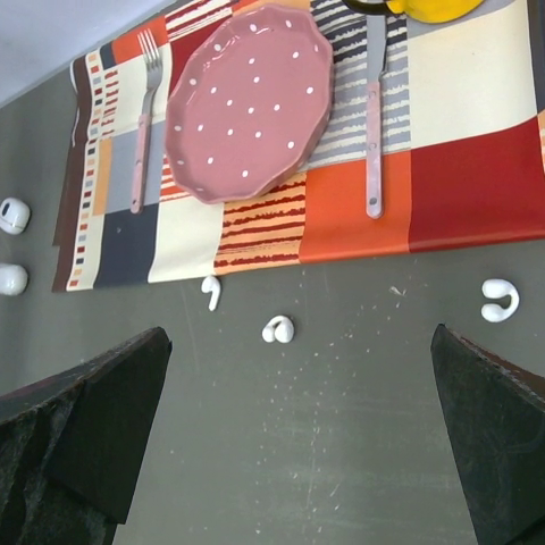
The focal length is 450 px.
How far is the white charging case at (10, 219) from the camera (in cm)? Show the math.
Physical size ~ 4.5 cm
Endpoints: (4, 230), (21, 201)
Size in the image = sqrt((21 - 4)**2 + (230 - 201)**2) = 34 px
Distance from the camera = focal length * physical size / size in the image = 450 * 4.5 / 34 = 59.6 cm
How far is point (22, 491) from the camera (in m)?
0.072
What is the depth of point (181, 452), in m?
0.404
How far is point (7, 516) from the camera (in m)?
0.069
